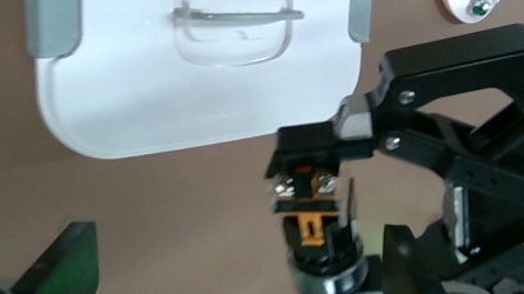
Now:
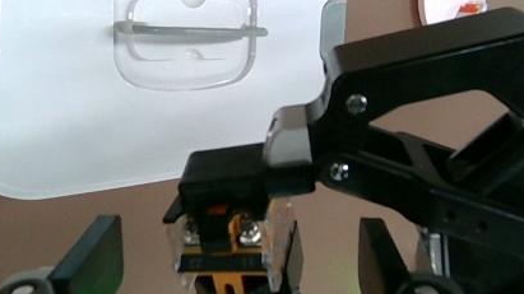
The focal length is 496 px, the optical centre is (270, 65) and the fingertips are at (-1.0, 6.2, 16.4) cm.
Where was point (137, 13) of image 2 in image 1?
[192, 0]
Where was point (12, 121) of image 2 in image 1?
[95, 95]
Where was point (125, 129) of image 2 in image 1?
[183, 100]
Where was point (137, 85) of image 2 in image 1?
[192, 63]
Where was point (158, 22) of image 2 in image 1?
[211, 8]
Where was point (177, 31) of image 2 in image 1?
[227, 16]
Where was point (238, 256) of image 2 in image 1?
[317, 201]
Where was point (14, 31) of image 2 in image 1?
[95, 19]
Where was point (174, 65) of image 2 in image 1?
[222, 45]
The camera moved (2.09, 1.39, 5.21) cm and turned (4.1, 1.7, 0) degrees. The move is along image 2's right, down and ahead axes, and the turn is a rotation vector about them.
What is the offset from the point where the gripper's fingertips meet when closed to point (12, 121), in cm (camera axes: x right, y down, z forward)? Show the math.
In image 1: (95, 95)
Lens distortion: small
Corrected for the turn = (95, 95) rotated by (-4.1, -1.7, 0) degrees = (77, 131)
Disparity in x = 77 - 12 = 65 px
Pixels from centre = 77 - 270 = -193 px
Depth = (focal length · move right - pixels from centre · move ahead) / disparity = (496 · 2.09 - (-193) · 5.21) / 65 = (1036.64 - (-1005.53)) / 65 = 2042.17 / 65 = 31.4 cm
Right of the camera ≈ -16.5 cm
Down from the camera ≈ 3.6 cm
From the fingertips = (right, down, depth) - fingertips = (-16.5, 3.6, 31.4) - (-1.0, 6.2, 16.4) = (-15.5, -2.6, 15.0) cm
Would the fingertips close on that exact spot? no
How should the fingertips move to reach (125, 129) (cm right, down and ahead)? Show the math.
In image 1: (183, 100)
Lens distortion: small
Corrected for the turn = (183, 100) rotated by (-4.1, -1.7, 0) degrees = (167, 136)
Disparity in x = 167 - 125 = 42 px
Pixels from centre = 167 - 270 = -103 px
Depth = (focal length · move right - pixels from centre · move ahead) / disparity = (496 · 2.09 - (-103) · 5.21) / 42 = (1036.64 - (-536.63)) / 42 = 1573.27 / 42 = 37.5 cm
Right of the camera = (x - centre x) · depth / focal length = (125 - 270) · 37.5 / 496 = -11.0 cm
Down from the camera = (y - centre y) · depth / focal length = (129 - 65) · 37.5 / 496 = 4.8 cm
From the fingertips = (right, down, depth) - fingertips = (-11.0, 4.8, 37.5) - (-1.0, 6.2, 16.4) = (-10.0, -1.4, 21.1) cm
Would the fingertips close on that exact spot? no
